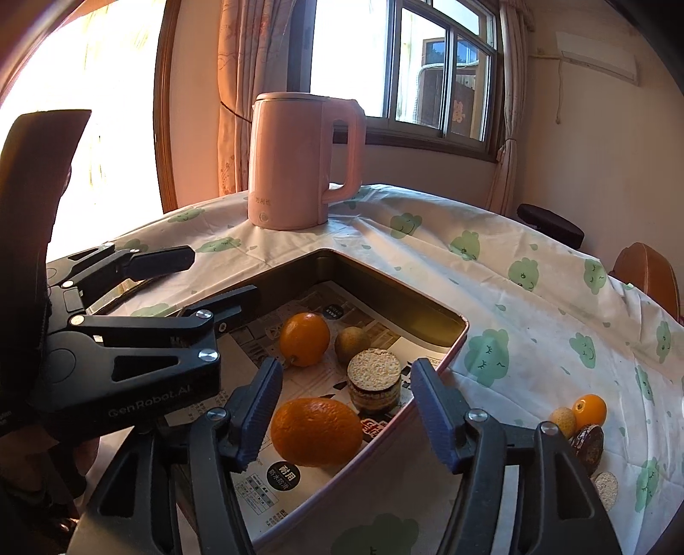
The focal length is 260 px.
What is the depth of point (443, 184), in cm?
160.0
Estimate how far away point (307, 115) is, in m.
0.299
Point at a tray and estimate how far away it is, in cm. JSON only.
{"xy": [431, 330], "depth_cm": 19.8}
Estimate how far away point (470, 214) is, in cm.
34.9
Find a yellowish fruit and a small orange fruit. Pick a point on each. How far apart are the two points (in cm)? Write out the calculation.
Yellowish fruit: pixel (352, 340), depth ≈ 17.9 cm
Small orange fruit: pixel (305, 334), depth ≈ 17.2 cm
Difference in the image plane ≈ 3.2 cm
Depth difference = 17.9 - 17.2 = 0.7 cm
Straight-line distance = √(difference in the image plane² + depth difference²) = √(3.2² + 0.7²) = 3.3 cm
